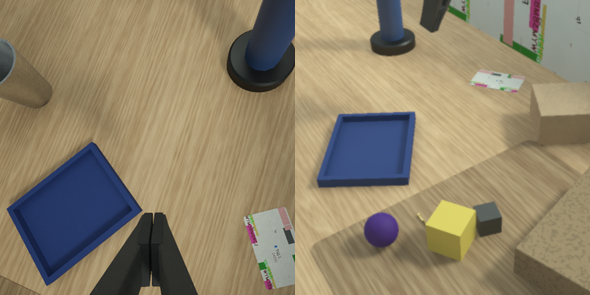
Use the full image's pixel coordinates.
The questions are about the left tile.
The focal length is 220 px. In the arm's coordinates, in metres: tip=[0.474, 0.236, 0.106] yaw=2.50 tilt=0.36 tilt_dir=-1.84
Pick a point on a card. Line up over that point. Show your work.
Card: at (276, 248)
Where the gripper would land: (174, 213)
Error right in the image ≈ 0.125 m
Error up in the image ≈ -0.042 m
Image right, in the arm's axes = (cos(yaw), sin(yaw)) = (cos(2.50), sin(2.50)) = (-0.801, 0.598)
Image up, in the arm's axes = (-sin(yaw), cos(yaw)) = (-0.598, -0.801)
Move = error right * image right + error up * image up = 0.125 * (-0.801, 0.598) + (-0.042) * (-0.598, -0.801) = (-0.075, 0.108) m
New position = tip + move = (0.474, 0.236) + (-0.075, 0.108) = (0.399, 0.344) m
Length of the move = sqrt((-0.075)^2 + 0.108^2) = 0.131 m
Lined up already (within 0.02 m)? 0.131 >= 0.02, so no
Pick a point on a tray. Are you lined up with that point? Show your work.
Tray: at (72, 212)
Where the gripper would land: (174, 213)
Error right in the image ≈ -0.143 m
Error up in the image ≈ 0.001 m
Image right, in the arm's axes = (cos(yaw), sin(yaw)) = (cos(2.50), sin(2.50)) = (-0.801, 0.598)
Image up, in the arm's axes = (-sin(yaw), cos(yaw)) = (-0.598, -0.801)
Move = error right * image right + error up * image up = -0.143 * (-0.801, 0.598) + 0.001 * (-0.598, -0.801) = (0.114, -0.086) m
New position = tip + move = (0.474, 0.236) + (0.114, -0.086) = (0.588, 0.150) m
Length of the move = sqrt(0.114^2 + (-0.086)^2) = 0.143 m
Lined up (within 0.02 m)? 0.143 >= 0.02, so no
